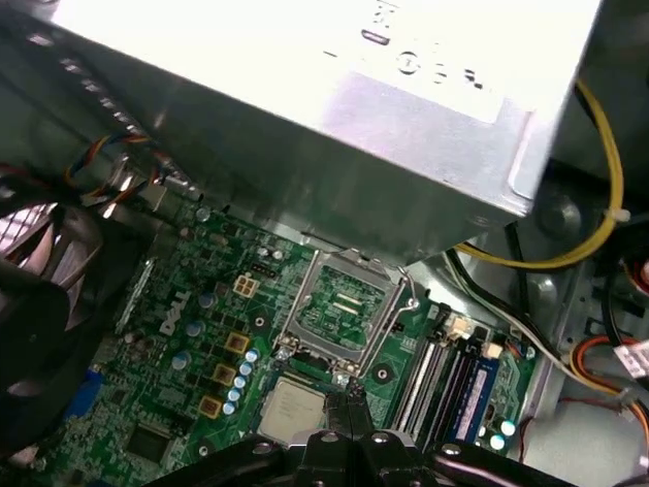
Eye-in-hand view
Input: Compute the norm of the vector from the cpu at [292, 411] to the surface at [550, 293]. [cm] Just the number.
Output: 17.1
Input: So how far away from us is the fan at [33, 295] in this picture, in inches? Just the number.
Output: 5.1
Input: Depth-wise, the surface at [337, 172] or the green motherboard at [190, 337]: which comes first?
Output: surface at [337, 172]
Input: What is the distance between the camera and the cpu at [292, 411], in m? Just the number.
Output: 0.218
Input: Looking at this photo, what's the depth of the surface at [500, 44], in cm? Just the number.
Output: 10.6
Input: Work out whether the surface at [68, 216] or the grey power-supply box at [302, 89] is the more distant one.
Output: surface at [68, 216]
